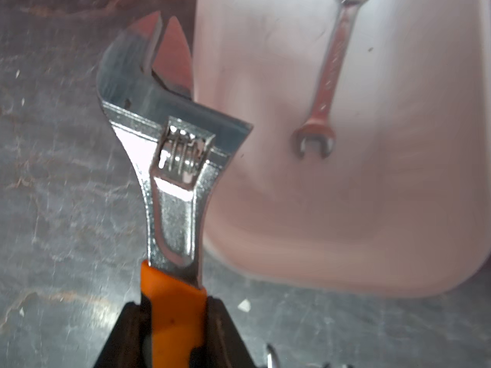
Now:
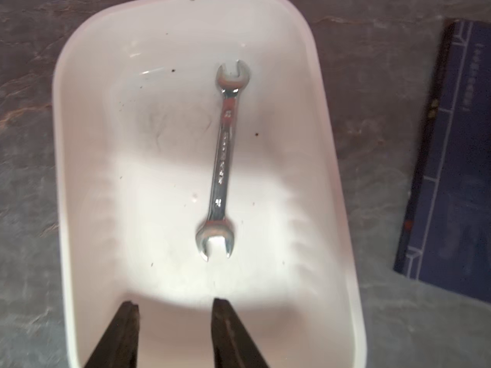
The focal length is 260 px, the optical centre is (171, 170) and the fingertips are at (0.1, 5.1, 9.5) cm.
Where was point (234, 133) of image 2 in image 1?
[346, 45]
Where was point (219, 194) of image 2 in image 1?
[324, 99]
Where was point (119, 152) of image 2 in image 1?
[226, 45]
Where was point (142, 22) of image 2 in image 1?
out of view
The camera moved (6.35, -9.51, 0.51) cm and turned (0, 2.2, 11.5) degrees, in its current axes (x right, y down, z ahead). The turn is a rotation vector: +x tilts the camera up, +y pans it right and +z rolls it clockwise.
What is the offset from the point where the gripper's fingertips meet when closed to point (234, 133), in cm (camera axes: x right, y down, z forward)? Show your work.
In image 1: (346, 45)
Lens distortion: small
Without the rotation = (346, 45) rotated by (0, -2.2, -11.5) degrees = (304, 17)
Parallax in y = 17 - 133 = -116 px
Pixels from centre = 17 - 170 = -153 px
Depth = (focal length * move down - pixels from centre * move ahead) / parallax = (260 * (-9.51) - (-153) * 0.51) / (-116) = (-2472.6 - (-78.03)) / (-116) = -2394.57 / (-116) = 20.6 cm
Right of the camera: about 5.0 cm
Down from the camera: about -2.7 cm
From the fingertips = (right, down, depth) - fingertips = (5.0, -2.7, 20.6) - (0.1, 5.1, 9.5) = (4.9, -7.8, 11.1) cm
Between the fingers? no
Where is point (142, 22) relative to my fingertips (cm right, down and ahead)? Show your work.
In image 1: out of view, so can't triangulate
Depth: about 18.3 cm
Right of the camera: about -2.0 cm
Down from the camera: about -9.8 cm
From the fingertips = (right, down, depth) - fingertips = (-2.0, -9.8, 18.3) - (0.1, 5.1, 9.5) = (-2.1, -14.9, 8.8) cm
Between the fingers? no
